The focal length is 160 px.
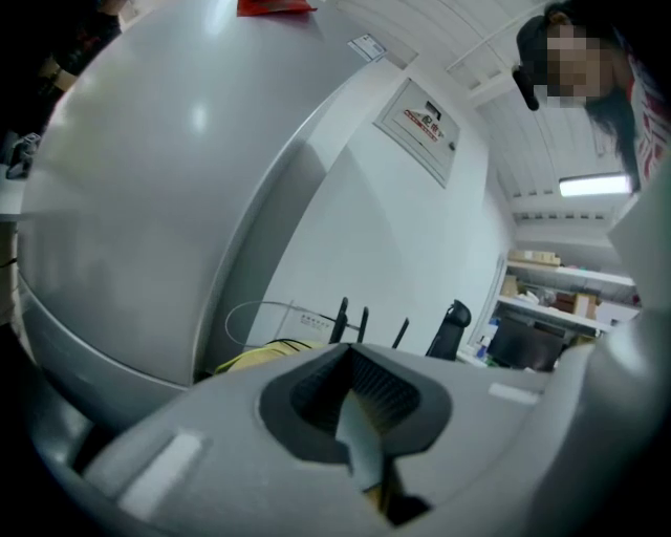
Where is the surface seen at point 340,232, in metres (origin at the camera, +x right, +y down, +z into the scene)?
(0.000, -0.118, 0.527)

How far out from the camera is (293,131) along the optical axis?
169 millimetres

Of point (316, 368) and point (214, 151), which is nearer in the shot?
point (316, 368)

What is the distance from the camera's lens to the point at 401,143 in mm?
543

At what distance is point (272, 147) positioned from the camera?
0.537 ft

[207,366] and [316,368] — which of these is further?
[207,366]

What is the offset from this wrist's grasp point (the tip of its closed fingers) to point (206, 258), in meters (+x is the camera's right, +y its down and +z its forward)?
(-0.171, -0.064, 0.048)

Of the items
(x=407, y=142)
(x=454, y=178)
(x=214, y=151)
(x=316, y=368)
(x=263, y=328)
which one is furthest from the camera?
(x=454, y=178)

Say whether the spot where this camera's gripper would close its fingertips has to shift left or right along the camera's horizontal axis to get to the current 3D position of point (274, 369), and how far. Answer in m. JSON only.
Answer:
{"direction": "left", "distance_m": 0.042}

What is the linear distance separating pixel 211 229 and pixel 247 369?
169mm

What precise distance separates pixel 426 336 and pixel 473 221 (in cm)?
71.5

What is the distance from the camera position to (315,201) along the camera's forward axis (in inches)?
19.27

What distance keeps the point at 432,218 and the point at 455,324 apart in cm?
80.9

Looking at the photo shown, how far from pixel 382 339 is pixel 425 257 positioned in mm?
409

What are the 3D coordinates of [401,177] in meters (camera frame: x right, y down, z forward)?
(0.246, -0.363, 0.569)

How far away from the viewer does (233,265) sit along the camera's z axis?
584 mm

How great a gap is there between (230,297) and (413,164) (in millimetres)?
975

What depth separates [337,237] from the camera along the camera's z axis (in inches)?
20.74

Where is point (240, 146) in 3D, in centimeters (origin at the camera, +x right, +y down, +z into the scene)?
(-12.1, -14.8, 14.6)

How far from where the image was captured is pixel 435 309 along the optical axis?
2.389 feet

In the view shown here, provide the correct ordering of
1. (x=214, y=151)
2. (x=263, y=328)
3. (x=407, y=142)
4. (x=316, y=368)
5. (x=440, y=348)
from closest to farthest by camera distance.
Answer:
(x=316, y=368)
(x=214, y=151)
(x=263, y=328)
(x=407, y=142)
(x=440, y=348)

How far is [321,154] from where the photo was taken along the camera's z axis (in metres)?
0.630

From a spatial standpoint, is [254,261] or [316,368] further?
[254,261]

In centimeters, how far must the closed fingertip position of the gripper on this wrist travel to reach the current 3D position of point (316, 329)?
46.4

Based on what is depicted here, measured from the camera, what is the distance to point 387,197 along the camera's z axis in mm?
563

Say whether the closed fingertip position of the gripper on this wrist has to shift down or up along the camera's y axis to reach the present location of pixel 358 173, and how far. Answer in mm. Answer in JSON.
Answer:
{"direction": "up", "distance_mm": 389}

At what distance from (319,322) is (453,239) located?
0.756 meters
